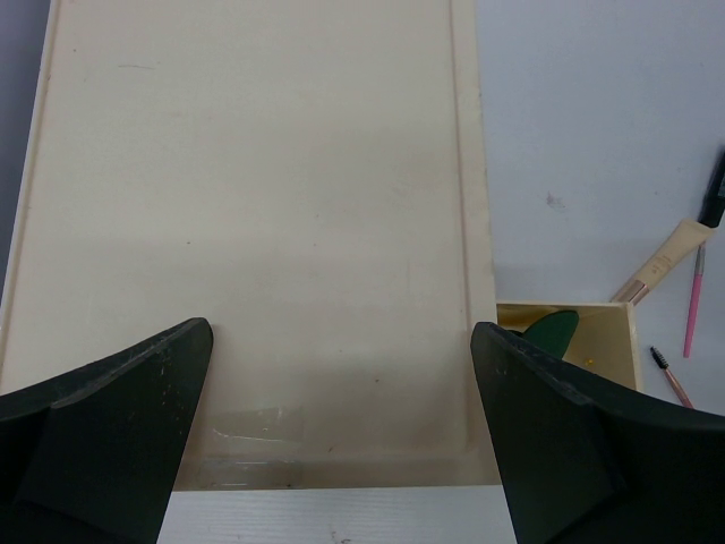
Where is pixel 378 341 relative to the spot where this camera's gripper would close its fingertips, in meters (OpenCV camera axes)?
(0.012, 0.004, 0.001)

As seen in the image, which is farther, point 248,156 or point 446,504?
point 446,504

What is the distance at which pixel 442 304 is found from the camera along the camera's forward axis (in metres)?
0.15

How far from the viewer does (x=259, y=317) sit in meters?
0.15

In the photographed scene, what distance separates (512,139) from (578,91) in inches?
3.70

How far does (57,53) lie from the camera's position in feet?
0.55

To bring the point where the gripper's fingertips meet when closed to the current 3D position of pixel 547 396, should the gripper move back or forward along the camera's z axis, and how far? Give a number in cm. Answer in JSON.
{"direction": "back", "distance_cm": 5.7}

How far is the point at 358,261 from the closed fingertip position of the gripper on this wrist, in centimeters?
2.5

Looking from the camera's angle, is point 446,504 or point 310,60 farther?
point 446,504

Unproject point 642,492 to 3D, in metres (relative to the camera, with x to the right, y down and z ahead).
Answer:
(0.040, 0.030, 0.062)

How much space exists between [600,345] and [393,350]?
182 millimetres

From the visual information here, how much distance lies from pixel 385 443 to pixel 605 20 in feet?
1.75

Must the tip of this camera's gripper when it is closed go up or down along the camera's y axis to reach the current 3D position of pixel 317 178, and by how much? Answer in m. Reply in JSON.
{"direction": "up", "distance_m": 0.054}

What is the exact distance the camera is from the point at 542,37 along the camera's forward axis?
462 mm

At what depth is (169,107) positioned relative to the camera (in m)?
0.17

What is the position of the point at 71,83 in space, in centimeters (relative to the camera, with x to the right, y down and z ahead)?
(-10.9, -7.5, 16.6)

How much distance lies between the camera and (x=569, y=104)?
44.7 cm

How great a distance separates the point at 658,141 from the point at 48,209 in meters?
0.52

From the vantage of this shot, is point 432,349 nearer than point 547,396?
No

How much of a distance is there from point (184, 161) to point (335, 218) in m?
0.06

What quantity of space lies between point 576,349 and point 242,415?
0.24 m

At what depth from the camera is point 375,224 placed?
0.524 feet

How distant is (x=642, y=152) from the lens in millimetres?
440

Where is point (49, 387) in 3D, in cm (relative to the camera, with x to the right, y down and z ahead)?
(-6.1, 2.1, 8.7)

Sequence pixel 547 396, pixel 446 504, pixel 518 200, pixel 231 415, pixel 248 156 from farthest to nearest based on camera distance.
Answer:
1. pixel 518 200
2. pixel 446 504
3. pixel 248 156
4. pixel 231 415
5. pixel 547 396

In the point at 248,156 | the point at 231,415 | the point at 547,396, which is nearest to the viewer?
the point at 547,396

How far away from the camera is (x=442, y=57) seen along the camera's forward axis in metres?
0.18
